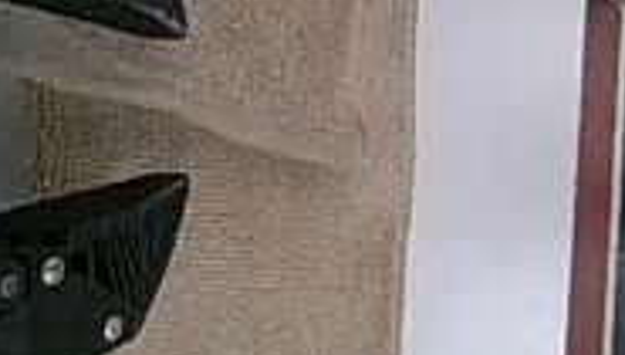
Q1. Which is farther out, the spot at 437,106 or the spot at 322,163?
A1. spot at 437,106

Q2. Please report the distance between the lens and the towel seen at 271,343. Measure in m. Just the number.
A2. 0.28

Q3. Distance of the spot at 72,35 from the lens in m? Just the number.
A3. 0.22

Q4. Say the depth of the spot at 606,76. Measure in m. Just the number.
A4. 2.79

Q5. Between the spot at 501,65 and the towel seen at 271,343, what's the distance in m? Just the number.
A5. 0.21

Q6. What's the straight distance from the spot at 72,35 over to the spot at 322,163 in m? Just the number.
A6. 0.10

